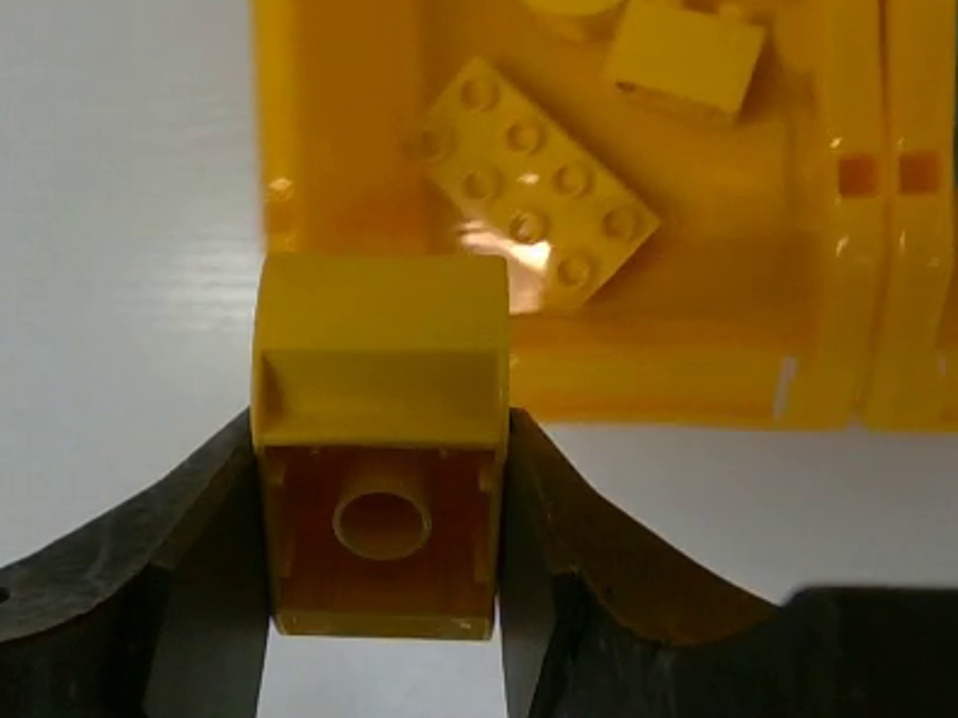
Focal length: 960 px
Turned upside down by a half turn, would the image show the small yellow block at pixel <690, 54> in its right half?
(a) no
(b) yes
a

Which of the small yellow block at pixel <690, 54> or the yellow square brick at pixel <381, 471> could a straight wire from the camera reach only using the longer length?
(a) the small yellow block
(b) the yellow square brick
a

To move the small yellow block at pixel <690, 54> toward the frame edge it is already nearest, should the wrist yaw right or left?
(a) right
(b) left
b

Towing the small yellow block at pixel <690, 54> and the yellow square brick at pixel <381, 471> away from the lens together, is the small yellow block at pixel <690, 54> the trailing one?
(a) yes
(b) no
b

